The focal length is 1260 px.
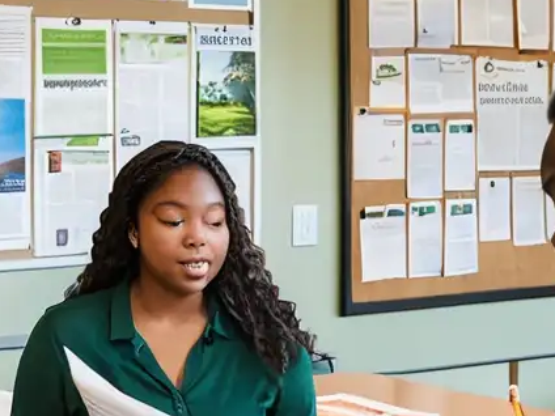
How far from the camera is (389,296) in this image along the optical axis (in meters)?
4.37

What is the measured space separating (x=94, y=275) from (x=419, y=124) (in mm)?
2506

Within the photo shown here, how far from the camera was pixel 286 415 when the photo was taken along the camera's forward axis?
2.02 meters

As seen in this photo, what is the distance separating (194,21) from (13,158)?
74cm

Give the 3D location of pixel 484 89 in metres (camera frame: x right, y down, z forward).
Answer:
(0.73, -0.43, 4.60)

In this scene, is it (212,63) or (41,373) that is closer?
(41,373)

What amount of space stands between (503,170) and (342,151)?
73 cm

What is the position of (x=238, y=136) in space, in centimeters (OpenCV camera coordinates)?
(-12, -23, 400)

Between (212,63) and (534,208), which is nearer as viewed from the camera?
(212,63)

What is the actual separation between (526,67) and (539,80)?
0.08 meters

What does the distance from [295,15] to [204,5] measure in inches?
14.3

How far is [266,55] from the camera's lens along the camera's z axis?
13.3 ft

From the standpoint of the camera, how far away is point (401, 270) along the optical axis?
4.40 meters

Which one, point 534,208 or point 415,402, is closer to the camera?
point 415,402

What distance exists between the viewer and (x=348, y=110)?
13.9 ft

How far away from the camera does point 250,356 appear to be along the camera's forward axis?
2021mm

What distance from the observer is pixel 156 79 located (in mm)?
3807

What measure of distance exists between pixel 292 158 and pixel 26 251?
3.26 feet

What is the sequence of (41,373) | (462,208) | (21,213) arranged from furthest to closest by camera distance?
1. (462,208)
2. (21,213)
3. (41,373)

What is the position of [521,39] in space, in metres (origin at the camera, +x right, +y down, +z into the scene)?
(0.88, -0.61, 4.68)

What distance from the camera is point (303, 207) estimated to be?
416cm

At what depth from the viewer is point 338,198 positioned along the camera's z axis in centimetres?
426

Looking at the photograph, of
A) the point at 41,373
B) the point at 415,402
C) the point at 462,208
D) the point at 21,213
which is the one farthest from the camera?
the point at 462,208
